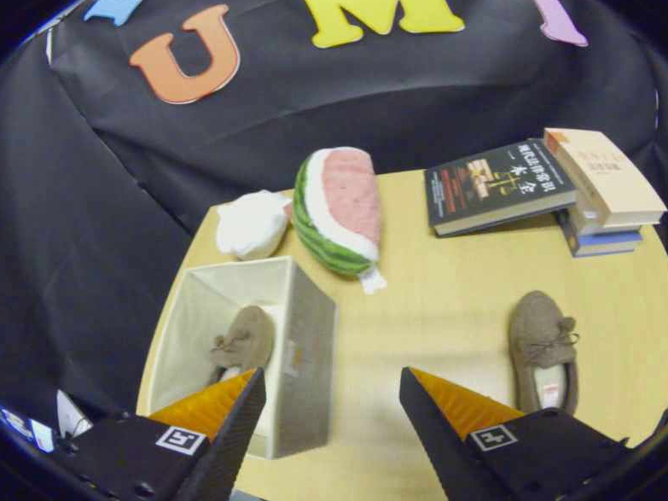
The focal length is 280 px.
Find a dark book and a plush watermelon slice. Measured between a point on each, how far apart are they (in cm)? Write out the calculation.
Dark book: at (495, 184), depth ≈ 41.3 cm
Plush watermelon slice: at (337, 210), depth ≈ 42.1 cm
Difference across the image ≈ 28.2 cm
Depth difference = 42.1 - 41.3 = 0.8 cm
Straight-line distance = √(difference across the image² + depth difference²) = √(28.2² + 0.8²) = 28.2 cm
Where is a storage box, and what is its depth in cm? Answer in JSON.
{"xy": [299, 342], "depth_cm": 30.9}
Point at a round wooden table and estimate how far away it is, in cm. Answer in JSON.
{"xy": [435, 317], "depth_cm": 39.2}
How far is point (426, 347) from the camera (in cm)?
36.5
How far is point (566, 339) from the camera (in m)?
0.234
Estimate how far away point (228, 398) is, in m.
0.102
